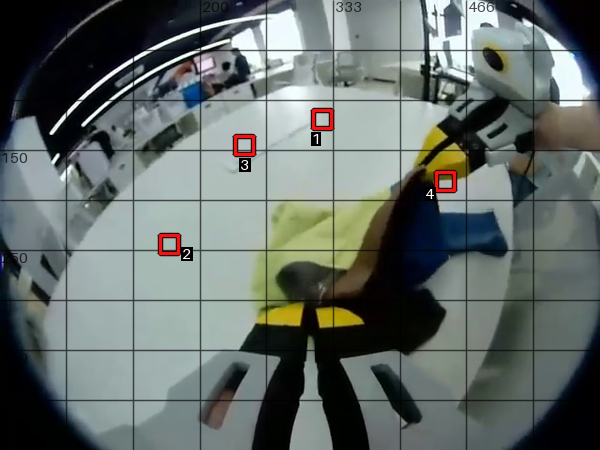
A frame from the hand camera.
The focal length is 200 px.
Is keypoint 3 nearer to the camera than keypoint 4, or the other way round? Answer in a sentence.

Between keypoint 4 and keypoint 3, the one more in the foreground is keypoint 4.

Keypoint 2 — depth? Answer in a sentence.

The range from the camera to keypoint 2 is 12.9 inches.

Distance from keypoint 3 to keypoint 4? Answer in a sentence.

The vector from keypoint 4 to keypoint 3 has a length of 20.7 inches.

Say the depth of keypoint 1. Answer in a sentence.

By my estimate, keypoint 1 is 22.1 inches from the camera.

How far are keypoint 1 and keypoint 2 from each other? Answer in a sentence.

From keypoint 1 to keypoint 2 it is 21.2 inches.

